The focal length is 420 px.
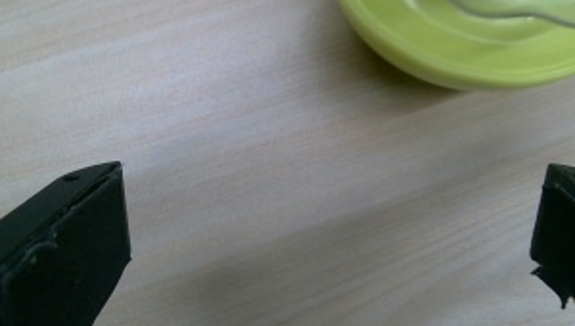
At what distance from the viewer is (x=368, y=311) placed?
0.13 m

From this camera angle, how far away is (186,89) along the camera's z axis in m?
0.14

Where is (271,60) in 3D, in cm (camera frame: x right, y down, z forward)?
(-0.6, -3.5, 14.2)

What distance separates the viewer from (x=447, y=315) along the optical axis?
12.7 cm

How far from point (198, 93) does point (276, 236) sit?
0.05 metres

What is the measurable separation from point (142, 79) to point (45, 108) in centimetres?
3.3

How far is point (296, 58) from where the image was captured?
0.14 meters

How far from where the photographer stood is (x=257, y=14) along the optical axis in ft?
0.48

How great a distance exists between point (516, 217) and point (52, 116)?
155 millimetres

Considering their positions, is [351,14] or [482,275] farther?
[482,275]

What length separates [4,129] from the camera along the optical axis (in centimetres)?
13.5

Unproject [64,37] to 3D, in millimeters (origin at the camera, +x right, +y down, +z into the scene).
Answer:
(-77, -43, 142)

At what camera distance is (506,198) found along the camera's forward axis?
13.4 centimetres

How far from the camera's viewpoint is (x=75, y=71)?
14.0 centimetres

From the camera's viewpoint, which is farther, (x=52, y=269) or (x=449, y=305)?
(x=449, y=305)

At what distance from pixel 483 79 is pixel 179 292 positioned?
10.4 centimetres

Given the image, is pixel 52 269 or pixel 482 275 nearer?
pixel 52 269

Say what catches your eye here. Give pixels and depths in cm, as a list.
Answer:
- toy (480, 12): 9.3 cm
